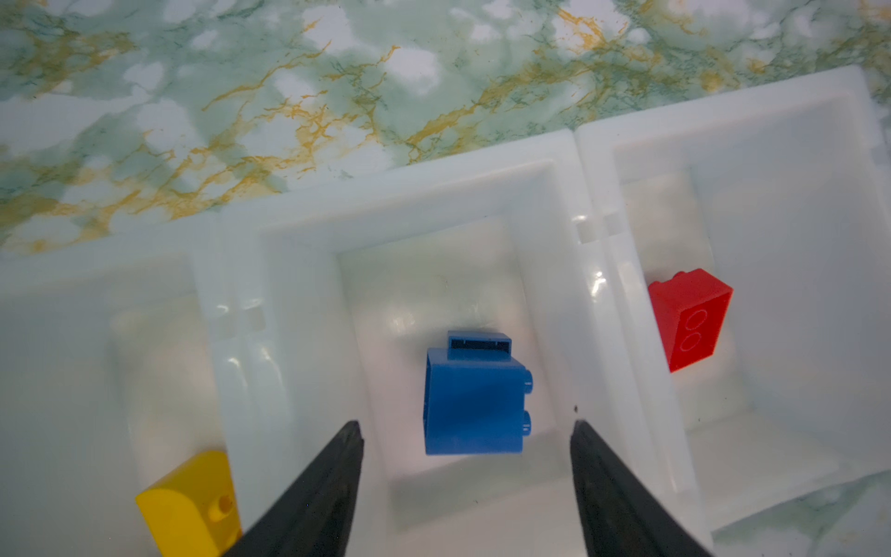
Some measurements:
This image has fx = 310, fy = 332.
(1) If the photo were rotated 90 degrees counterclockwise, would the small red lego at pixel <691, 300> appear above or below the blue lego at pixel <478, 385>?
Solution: Above
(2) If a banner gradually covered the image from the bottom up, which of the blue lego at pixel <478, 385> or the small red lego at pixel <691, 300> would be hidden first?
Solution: The blue lego
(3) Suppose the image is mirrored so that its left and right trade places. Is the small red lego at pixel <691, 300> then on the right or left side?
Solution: Left
